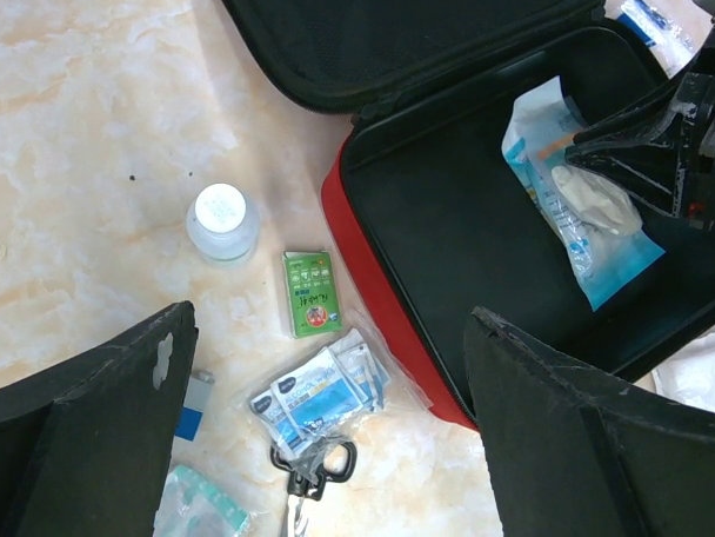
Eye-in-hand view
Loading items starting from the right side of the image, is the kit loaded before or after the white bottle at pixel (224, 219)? before
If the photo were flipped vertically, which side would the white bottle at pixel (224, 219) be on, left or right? left
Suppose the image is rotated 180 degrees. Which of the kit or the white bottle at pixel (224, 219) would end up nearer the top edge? the white bottle
